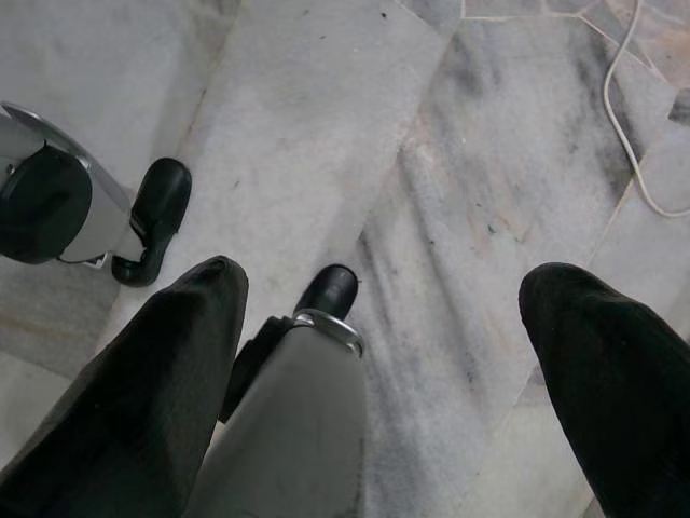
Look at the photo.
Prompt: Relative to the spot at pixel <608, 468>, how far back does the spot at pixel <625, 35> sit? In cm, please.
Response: 54.6

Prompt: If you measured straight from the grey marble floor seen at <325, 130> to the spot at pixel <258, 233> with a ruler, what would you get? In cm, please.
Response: 17.6

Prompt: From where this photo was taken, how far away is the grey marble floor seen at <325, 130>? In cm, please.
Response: 62.3

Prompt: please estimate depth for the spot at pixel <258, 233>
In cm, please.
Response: 63.3

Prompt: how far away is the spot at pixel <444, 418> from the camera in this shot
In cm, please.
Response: 64.7

